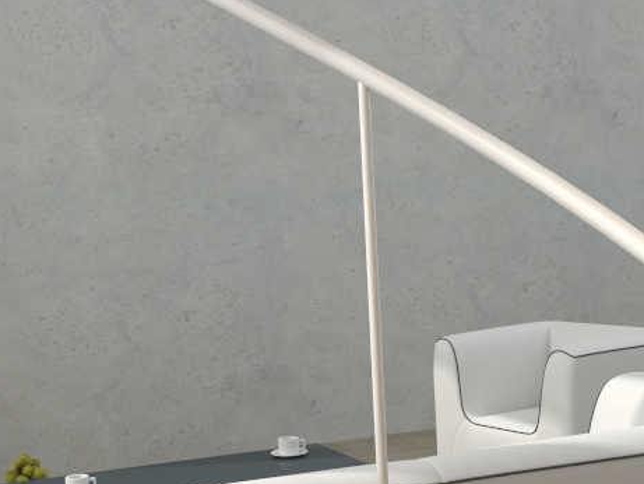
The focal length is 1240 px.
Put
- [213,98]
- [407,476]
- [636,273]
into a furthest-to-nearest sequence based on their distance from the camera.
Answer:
[636,273], [213,98], [407,476]

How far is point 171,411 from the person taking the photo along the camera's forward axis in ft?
20.8

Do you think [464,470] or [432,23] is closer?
[464,470]

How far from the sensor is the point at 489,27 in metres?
7.07

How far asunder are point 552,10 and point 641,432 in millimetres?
4666

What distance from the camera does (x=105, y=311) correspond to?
6185 mm

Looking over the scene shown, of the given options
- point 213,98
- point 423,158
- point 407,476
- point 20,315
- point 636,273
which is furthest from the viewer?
point 636,273

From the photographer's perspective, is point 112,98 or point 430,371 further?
point 430,371

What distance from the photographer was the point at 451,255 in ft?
22.9

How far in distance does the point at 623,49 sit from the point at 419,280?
6.35 ft

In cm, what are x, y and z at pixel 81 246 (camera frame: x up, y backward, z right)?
(-2, -613, -120)

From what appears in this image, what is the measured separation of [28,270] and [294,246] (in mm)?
1412

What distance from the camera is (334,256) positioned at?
6694 millimetres

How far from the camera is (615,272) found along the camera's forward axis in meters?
7.44

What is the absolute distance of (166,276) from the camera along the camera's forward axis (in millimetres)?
6315

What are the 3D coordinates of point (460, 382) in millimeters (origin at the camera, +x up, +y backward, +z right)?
(-582, -5170, 573)

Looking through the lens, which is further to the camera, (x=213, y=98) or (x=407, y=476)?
(x=213, y=98)

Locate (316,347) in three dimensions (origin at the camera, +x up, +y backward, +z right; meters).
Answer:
(-0.57, -6.66, -0.03)

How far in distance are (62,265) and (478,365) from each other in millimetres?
2165

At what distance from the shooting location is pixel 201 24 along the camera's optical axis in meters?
6.38

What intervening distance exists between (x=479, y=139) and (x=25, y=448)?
4.80 m

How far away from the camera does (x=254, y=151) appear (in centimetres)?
650

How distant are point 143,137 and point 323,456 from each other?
2.41 m
